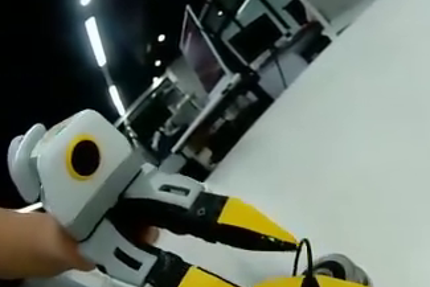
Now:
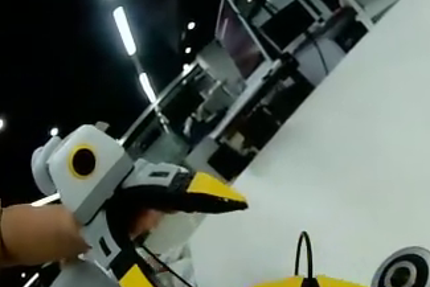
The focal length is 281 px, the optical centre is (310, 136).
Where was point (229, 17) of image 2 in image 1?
[192, 32]
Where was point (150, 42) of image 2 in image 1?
[118, 55]
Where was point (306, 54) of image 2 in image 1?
[270, 69]
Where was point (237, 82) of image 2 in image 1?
[204, 96]
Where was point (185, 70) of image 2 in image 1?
[155, 83]
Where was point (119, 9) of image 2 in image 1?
[91, 20]
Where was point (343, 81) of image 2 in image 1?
[305, 91]
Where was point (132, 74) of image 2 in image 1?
[102, 86]
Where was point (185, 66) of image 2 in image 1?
[155, 79]
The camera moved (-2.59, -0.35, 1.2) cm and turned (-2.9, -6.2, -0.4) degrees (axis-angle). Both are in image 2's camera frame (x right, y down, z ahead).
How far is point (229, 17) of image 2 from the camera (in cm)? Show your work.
Same point in image 1: (192, 32)
Lens distortion: too large to triangulate
Depth ~ 69.8 cm
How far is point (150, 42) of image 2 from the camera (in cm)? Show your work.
Same point in image 1: (118, 55)
Lens distortion: too large to triangulate
Depth ~ 333.0 cm
